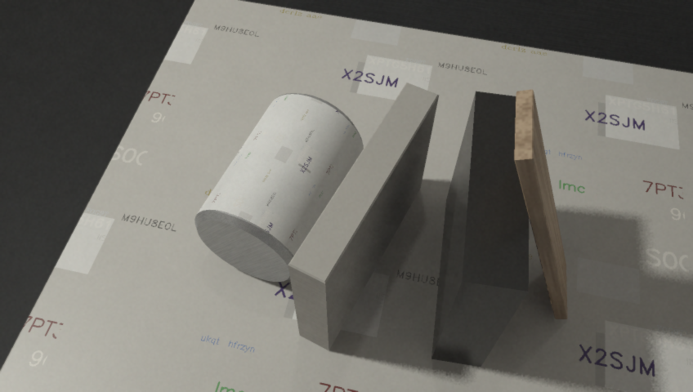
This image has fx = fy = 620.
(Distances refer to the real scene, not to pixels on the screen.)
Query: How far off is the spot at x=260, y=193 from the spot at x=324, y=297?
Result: about 8.3 cm
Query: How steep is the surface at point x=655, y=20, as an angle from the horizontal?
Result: about 90 deg
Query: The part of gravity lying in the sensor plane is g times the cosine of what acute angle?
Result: about 58 deg
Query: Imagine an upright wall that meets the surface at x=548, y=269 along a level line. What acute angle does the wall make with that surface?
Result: about 0 deg
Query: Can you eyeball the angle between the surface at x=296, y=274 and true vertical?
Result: about 0 deg
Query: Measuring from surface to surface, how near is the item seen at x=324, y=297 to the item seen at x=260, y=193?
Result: about 1.4 cm
